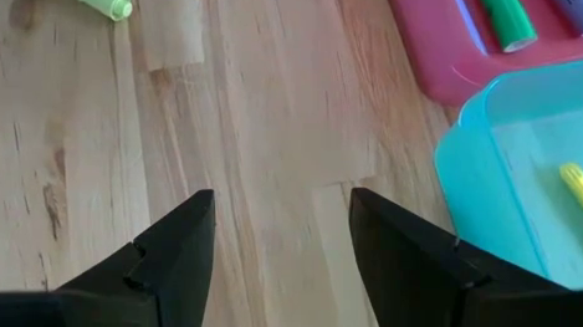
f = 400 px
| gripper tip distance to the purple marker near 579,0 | 9.7 inches |
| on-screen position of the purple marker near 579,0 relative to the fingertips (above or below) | Above |
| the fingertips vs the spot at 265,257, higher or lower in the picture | Higher |
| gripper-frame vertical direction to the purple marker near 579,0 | Up |
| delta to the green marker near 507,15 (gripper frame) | Right 5.6 inches, then up 1.5 inches, then forward 5.9 inches |
